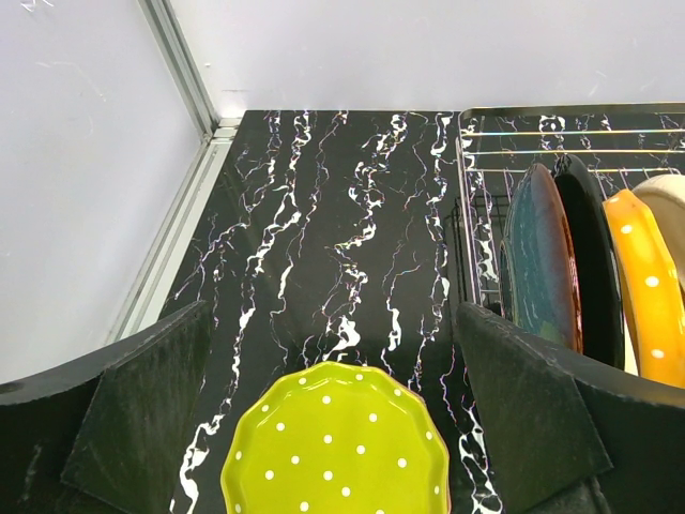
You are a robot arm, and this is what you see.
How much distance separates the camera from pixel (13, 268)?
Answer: About 0.417 metres from the camera.
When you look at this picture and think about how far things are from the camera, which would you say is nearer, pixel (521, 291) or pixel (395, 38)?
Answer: It's pixel (521, 291).
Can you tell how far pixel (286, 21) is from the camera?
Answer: Depth: 0.600 metres.
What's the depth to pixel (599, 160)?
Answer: Roughly 0.594 metres from the viewpoint.
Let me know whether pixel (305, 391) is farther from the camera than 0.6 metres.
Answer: No
